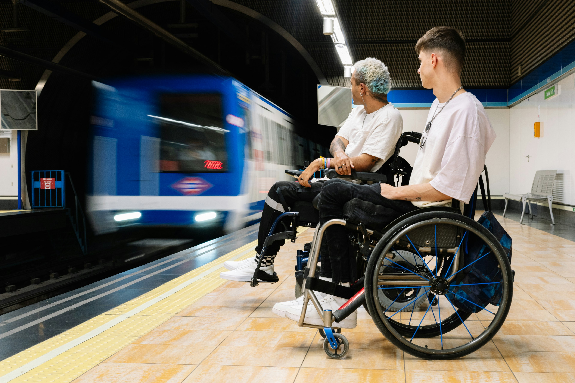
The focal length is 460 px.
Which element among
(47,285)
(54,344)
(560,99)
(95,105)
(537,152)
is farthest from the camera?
(537,152)

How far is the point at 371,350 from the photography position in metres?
2.15

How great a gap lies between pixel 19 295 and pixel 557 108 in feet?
28.7

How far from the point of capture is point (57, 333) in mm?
2535

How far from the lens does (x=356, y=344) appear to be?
2.23 m

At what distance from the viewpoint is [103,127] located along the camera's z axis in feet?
21.2

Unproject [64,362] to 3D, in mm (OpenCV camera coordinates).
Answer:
(-1011, 774, 2092)

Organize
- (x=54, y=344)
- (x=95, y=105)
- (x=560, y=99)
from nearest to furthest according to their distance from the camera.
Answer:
(x=54, y=344)
(x=95, y=105)
(x=560, y=99)

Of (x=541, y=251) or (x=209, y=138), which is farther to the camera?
(x=209, y=138)

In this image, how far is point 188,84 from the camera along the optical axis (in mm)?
6758

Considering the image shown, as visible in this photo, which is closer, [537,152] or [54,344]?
[54,344]

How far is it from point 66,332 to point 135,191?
14.1 ft

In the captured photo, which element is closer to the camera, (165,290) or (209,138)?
(165,290)

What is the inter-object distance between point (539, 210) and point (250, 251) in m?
6.75

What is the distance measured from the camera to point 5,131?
1179 cm

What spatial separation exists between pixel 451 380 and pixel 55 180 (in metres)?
10.5

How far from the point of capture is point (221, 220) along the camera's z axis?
23.5 ft

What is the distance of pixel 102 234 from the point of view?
962cm

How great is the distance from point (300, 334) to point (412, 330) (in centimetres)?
58

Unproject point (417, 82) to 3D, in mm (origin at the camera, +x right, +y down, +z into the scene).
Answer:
(3246, -2732, 11586)

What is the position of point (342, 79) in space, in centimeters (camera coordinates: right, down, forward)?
(147, -300, 1240)

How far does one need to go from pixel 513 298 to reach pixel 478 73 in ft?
31.8

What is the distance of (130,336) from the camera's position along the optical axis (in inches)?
95.0
